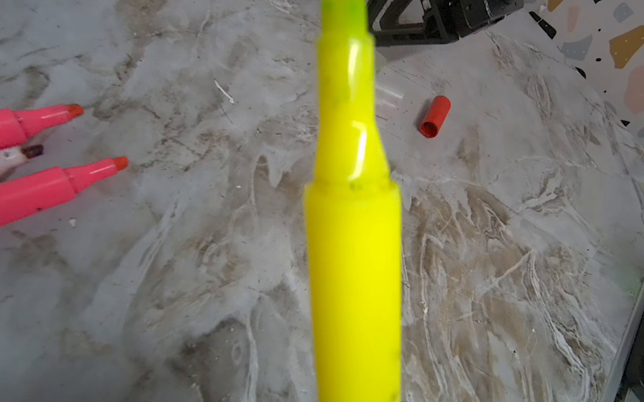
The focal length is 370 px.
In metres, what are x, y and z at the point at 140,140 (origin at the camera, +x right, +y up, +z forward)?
(-0.094, 0.029, 0.211)

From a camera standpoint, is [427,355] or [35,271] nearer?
[35,271]

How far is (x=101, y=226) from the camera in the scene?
7.26 inches

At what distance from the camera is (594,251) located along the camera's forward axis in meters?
0.313

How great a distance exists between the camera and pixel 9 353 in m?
0.152

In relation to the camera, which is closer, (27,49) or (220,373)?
(220,373)

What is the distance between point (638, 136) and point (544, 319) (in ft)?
1.468

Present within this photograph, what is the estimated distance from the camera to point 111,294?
0.564 feet

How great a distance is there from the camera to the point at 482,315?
23.5 centimetres

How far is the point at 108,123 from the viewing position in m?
0.210

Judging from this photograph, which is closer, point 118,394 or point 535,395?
point 118,394

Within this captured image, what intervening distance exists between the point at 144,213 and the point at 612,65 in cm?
64.0

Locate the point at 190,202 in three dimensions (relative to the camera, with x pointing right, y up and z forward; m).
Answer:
(-0.067, -0.001, 0.204)

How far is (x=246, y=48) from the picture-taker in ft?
0.890

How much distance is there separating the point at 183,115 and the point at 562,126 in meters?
0.395

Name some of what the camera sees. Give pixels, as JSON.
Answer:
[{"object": "yellow highlighter", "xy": [355, 273]}]

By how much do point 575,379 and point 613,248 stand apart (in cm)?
15.8

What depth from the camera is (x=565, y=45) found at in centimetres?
54.7
